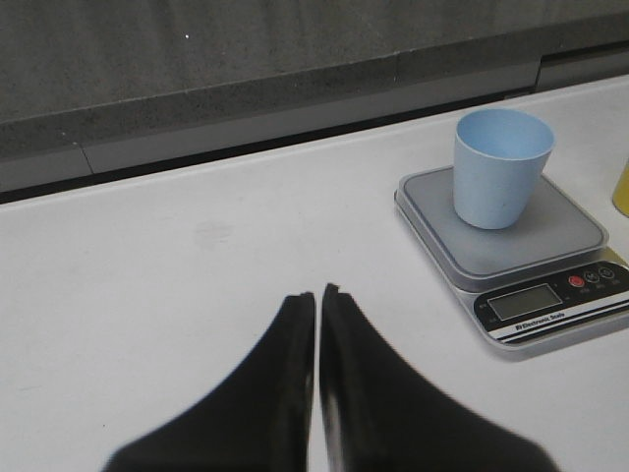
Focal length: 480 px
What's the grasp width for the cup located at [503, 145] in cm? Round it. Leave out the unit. 7
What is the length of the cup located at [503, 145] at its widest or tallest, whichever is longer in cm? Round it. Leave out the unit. 10
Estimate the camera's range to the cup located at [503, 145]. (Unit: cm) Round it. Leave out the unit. 42
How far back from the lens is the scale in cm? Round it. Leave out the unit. 40
